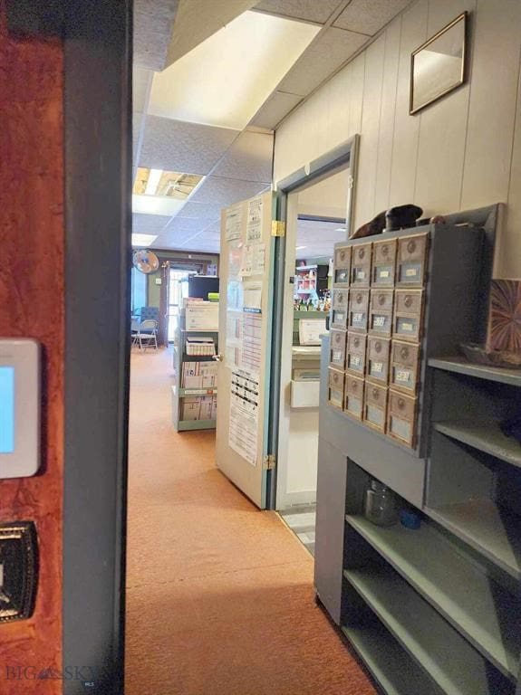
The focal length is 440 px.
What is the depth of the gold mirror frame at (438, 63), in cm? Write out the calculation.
Edges: (467, 12), (410, 115)
Real size ~ 39.0 cm
Apparent size = sqrt((467 - 410)**2 + (115 - 12)**2) = 118 px
Depth = focal length * real size / apparent size = 440 * 39.0 / 118 = 145.4 cm
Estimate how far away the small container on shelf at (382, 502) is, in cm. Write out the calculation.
Edges: (378, 481), (378, 525)
Real size ~ 16.9 cm
Apparent size = 525 - 481 = 44 px
Depth = focal length * real size / apparent size = 440 * 16.9 / 44 = 169.0 cm
